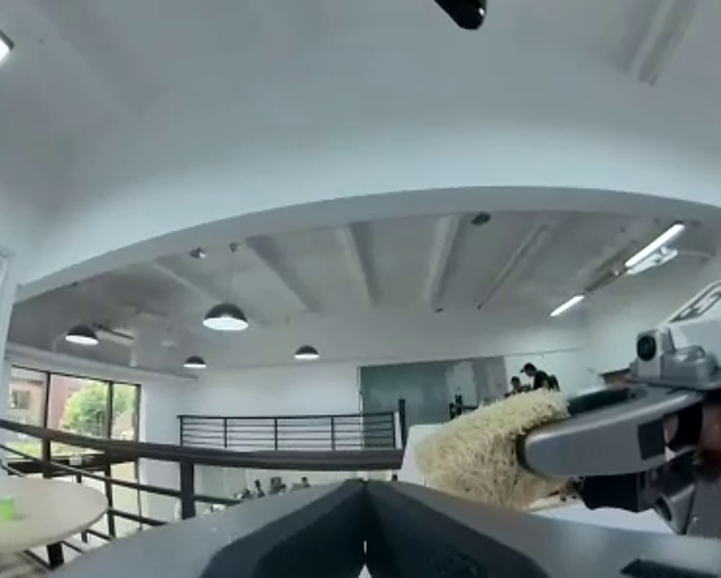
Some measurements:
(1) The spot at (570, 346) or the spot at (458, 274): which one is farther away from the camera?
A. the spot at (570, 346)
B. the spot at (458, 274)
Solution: A.
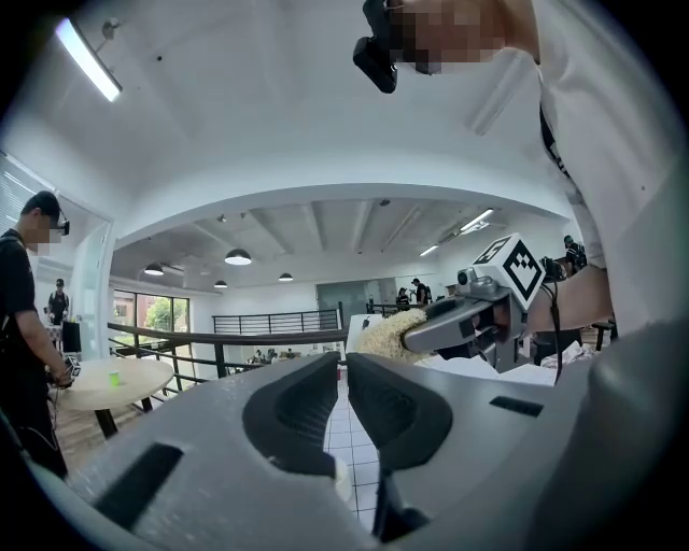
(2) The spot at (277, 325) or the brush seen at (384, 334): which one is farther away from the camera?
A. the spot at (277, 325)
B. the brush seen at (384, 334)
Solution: A.
